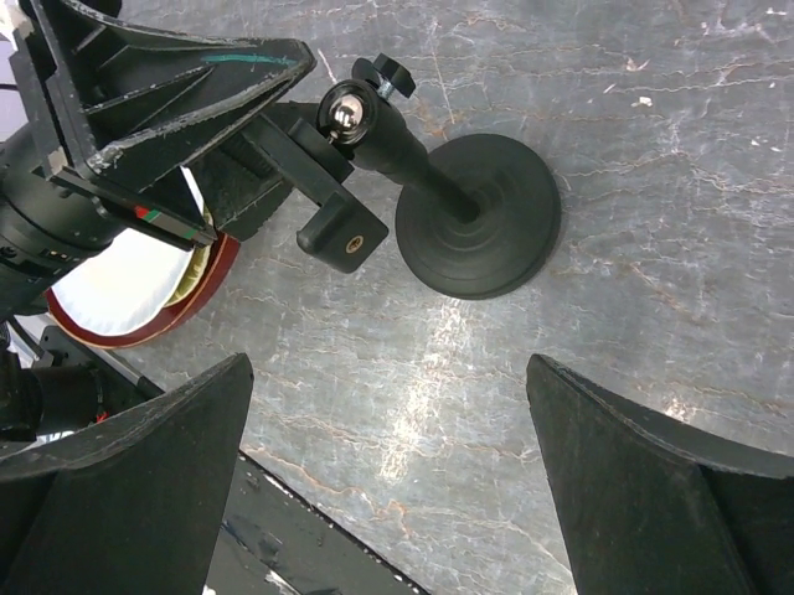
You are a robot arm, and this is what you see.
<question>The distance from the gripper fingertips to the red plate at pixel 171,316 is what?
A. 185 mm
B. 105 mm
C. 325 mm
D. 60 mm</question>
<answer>C</answer>
